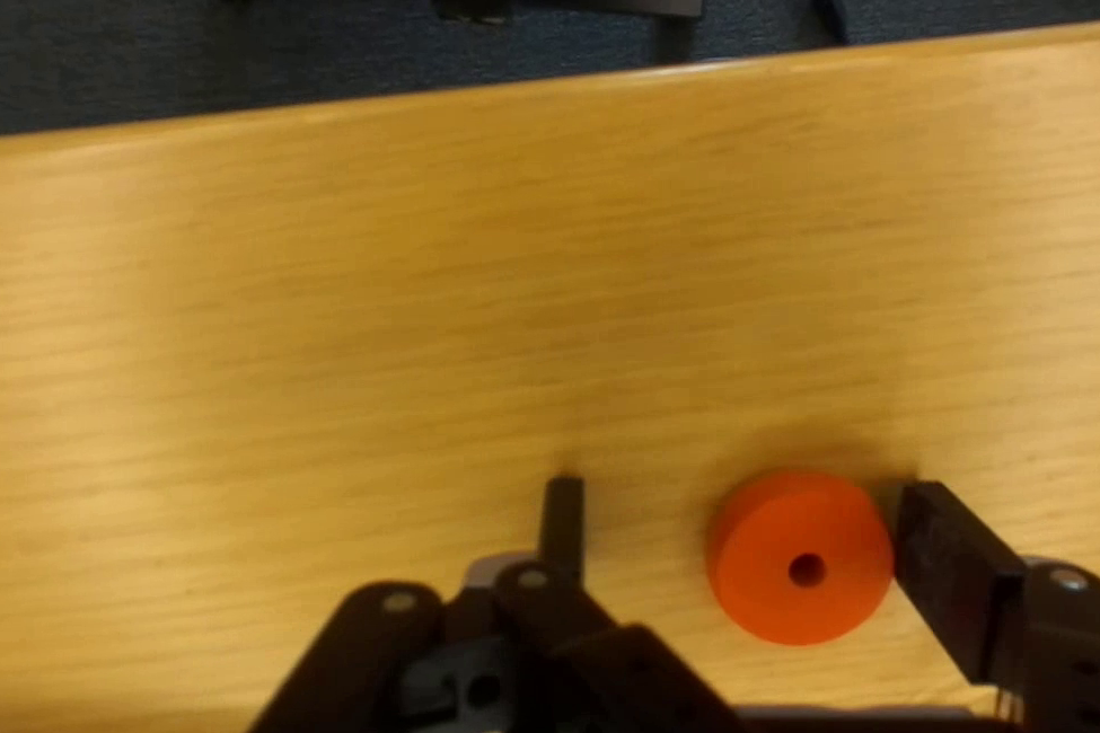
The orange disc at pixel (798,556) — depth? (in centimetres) 16.7 centimetres
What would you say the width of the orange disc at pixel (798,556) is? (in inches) 1.4 inches
